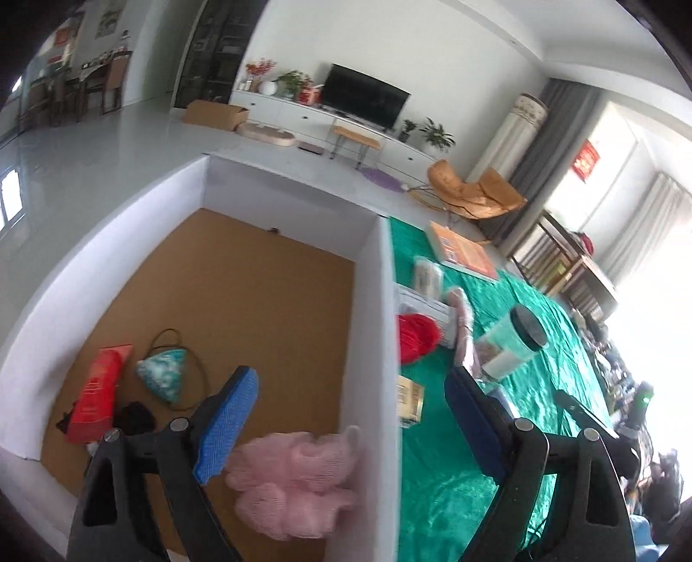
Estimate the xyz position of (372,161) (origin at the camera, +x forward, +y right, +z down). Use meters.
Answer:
(2.592, 0.236, -1.438)

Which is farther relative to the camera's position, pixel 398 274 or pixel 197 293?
pixel 398 274

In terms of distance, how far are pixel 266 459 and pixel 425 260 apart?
0.44 metres

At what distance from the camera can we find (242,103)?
2.12 meters

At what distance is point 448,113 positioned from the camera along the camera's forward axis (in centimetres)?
226.8

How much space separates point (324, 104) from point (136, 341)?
296.1cm

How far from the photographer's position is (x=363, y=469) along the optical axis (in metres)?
0.16

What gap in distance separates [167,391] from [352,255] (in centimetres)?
33.8

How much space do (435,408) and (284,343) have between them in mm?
207

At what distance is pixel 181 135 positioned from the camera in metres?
1.73

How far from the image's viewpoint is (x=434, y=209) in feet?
7.90

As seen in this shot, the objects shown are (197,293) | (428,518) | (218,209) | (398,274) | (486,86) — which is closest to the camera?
(428,518)

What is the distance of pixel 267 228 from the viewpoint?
405mm

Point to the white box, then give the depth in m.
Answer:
(370, 328), 0.267 m

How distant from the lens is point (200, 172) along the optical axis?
314mm

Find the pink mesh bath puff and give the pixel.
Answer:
(294, 480)

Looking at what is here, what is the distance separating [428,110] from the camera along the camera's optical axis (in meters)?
2.28

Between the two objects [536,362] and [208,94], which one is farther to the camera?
[208,94]

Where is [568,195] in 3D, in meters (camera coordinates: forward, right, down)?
(1.825, 2.156, -0.999)
